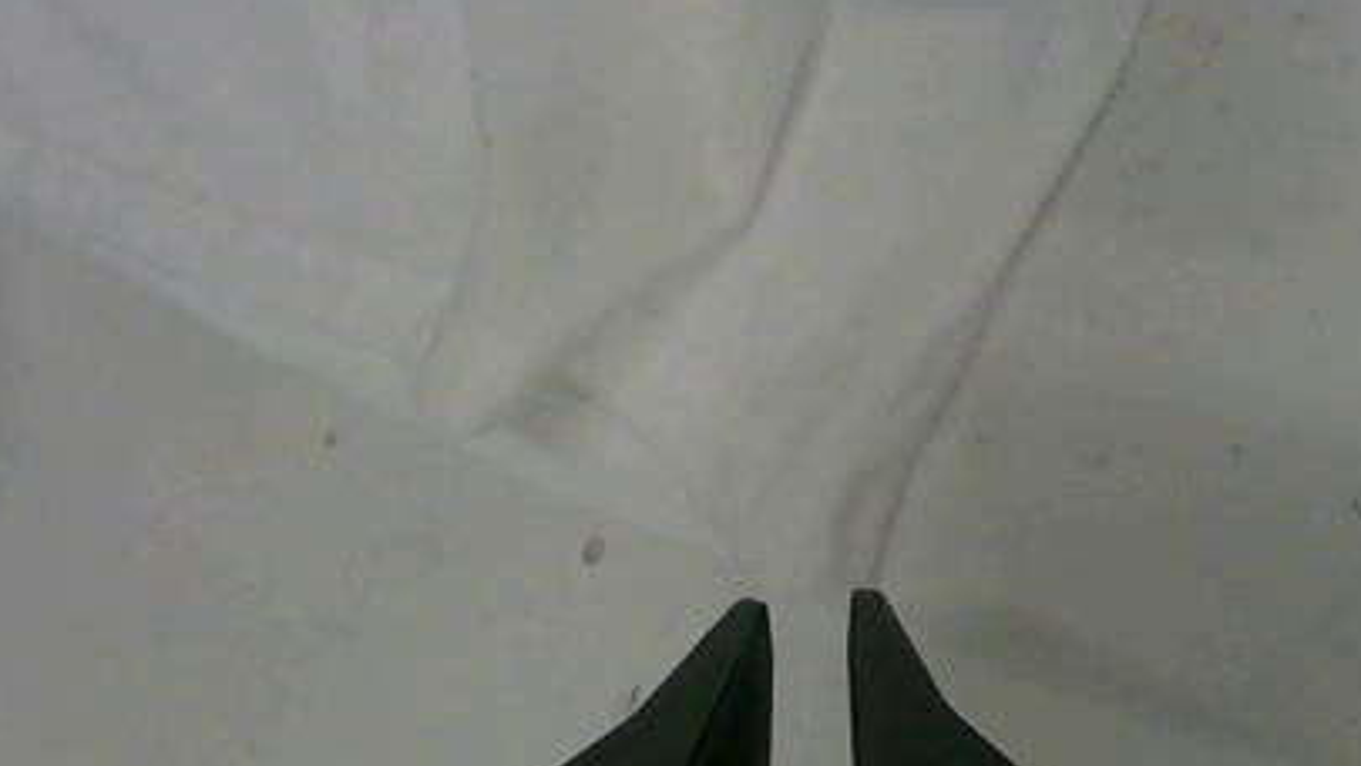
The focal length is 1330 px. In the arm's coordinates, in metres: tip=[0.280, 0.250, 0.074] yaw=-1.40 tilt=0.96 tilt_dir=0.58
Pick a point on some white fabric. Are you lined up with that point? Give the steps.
White fabric: at (583, 38)
Where the gripper would land if it went straight down: (1005, 577)
Offset right in the image: about -0.075 m
Offset up in the image: about 0.091 m
Image right, in the arm's axes = (cos(yaw), sin(yaw)) = (cos(-1.40), sin(-1.40)) = (0.170, -0.985)
Image up, in the arm's axes = (-sin(yaw), cos(yaw)) = (0.985, 0.170)
Move = offset right * image right + offset up * image up = -0.075 * (0.170, -0.985) + 0.091 * (0.985, 0.170) = (0.077, 0.089) m
Goal = tip + move = (0.280, 0.250) + (0.077, 0.089) = (0.357, 0.339) m
Distance to move = sqrt(0.077^2 + 0.089^2) = 0.118 m
Lined up (within 0.02 m)? 0.118 >= 0.02, so no
